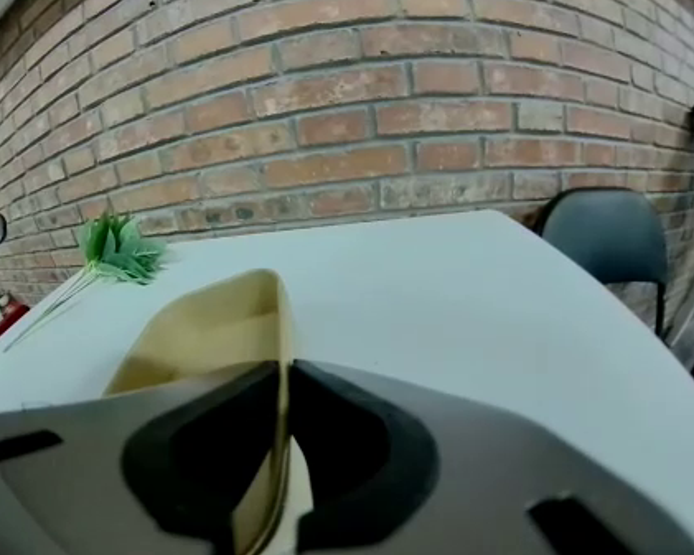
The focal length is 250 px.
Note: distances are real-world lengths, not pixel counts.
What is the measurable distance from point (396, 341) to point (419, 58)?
370 millimetres

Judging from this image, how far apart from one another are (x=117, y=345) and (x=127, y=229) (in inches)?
6.98

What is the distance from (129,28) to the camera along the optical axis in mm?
177

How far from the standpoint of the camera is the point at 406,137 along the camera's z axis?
1.120ft

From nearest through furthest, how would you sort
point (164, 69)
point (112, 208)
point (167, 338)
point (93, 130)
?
point (167, 338), point (164, 69), point (93, 130), point (112, 208)

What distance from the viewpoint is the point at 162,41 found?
208mm

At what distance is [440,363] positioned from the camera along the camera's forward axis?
0.188 metres

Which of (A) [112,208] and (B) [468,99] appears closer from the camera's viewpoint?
(B) [468,99]

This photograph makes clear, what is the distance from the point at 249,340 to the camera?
0.163 metres

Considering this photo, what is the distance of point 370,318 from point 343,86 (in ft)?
1.022

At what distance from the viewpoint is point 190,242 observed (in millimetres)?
391

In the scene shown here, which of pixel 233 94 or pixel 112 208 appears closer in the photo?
pixel 233 94

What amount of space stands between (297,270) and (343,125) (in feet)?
0.731

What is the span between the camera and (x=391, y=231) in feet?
1.239

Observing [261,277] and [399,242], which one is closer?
[261,277]

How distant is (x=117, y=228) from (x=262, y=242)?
0.230m

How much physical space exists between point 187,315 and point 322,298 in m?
0.135

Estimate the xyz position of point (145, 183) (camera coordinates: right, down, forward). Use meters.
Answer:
(-0.363, -0.166, 0.335)

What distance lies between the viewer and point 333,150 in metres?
0.344

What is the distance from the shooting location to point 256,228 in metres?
0.406

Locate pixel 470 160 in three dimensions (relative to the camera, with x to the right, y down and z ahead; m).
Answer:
(0.206, -0.178, 0.367)

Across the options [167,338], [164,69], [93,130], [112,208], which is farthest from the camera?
[112,208]

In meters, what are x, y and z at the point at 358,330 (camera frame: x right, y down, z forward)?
(0.011, 0.046, 0.220)
